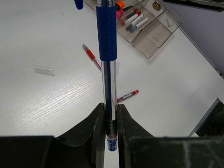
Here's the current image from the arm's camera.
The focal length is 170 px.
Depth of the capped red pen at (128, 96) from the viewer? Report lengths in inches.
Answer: Estimated at 18.1 inches.
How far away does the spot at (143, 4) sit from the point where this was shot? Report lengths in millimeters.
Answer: Estimated at 685 millimeters.
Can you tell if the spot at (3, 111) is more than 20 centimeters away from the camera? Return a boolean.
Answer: true
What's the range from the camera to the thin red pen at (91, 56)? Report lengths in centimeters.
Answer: 47.8 centimeters from the camera.
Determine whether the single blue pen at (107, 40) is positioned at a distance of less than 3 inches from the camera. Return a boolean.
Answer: false
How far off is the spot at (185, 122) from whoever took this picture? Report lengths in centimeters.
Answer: It's 50.2 centimeters away.
